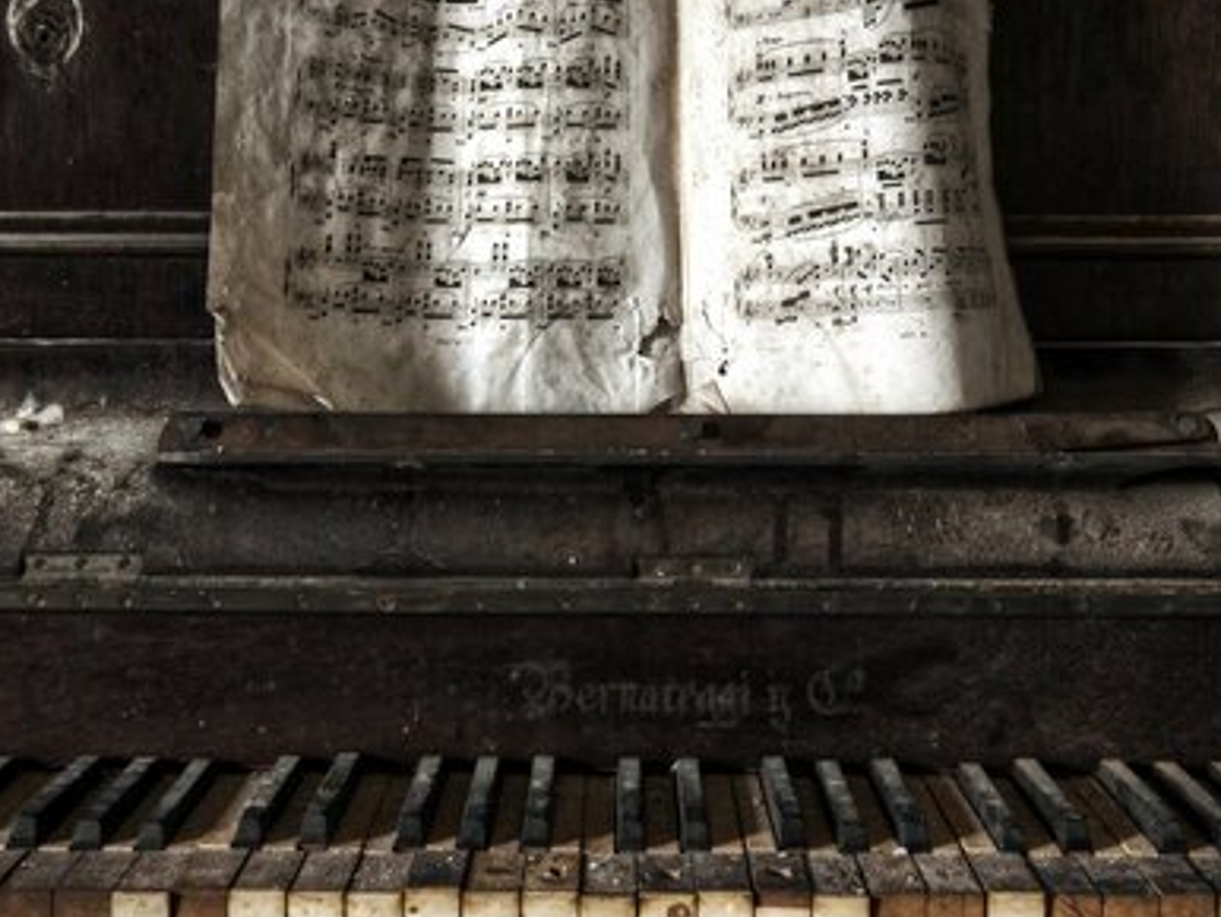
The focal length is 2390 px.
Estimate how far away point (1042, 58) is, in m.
1.291
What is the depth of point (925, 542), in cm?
110.2
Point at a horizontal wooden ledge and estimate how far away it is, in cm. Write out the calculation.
Location: (700, 441)
Edge pixels: (159, 441), (1213, 441)
Span in the image = 1213 - 159 = 1054 px
Physical span ≈ 48.3 cm
Distance from the camera = focal length * physical span / span in the image = 2390 * 48.3 / 1054 = 109.5 cm
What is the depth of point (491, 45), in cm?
122.0
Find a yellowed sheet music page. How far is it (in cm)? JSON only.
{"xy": [444, 102], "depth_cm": 121.7}
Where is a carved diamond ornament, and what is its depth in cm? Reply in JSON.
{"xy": [45, 17], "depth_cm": 128.0}
